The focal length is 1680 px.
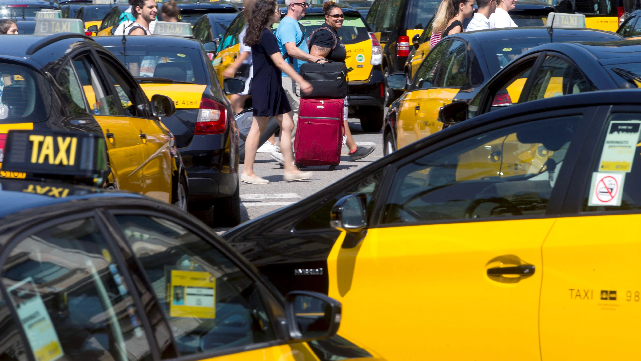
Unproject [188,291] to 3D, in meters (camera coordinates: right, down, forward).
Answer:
(-0.33, 0.28, 4.21)

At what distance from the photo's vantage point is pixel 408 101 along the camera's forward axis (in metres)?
15.2

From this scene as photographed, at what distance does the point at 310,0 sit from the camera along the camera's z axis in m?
57.0

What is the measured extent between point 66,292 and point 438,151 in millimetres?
3197

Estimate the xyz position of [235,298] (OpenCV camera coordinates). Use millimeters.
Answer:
(-228, 315, 4480)

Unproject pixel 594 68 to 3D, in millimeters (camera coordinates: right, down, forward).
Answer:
(1360, -556, 8344)

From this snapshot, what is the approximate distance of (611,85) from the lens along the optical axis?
796 centimetres

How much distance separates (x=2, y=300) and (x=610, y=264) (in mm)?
2954

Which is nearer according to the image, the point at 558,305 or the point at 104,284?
the point at 104,284

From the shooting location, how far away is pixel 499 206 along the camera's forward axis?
6.29 meters

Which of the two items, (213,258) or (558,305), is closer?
(213,258)

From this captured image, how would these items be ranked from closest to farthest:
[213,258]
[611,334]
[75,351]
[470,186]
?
[75,351]
[213,258]
[611,334]
[470,186]

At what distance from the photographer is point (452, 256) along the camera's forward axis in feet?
20.1

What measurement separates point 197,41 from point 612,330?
11.0 meters

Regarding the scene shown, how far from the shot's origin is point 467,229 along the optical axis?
6.18 metres

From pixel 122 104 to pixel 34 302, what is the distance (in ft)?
26.1

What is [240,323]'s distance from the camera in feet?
14.4

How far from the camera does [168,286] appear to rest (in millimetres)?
4117

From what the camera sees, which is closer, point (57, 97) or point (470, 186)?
point (470, 186)

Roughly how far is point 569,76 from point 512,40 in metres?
4.72

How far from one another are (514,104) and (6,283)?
7858 mm

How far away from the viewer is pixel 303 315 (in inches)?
180

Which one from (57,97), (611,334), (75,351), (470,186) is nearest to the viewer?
(75,351)
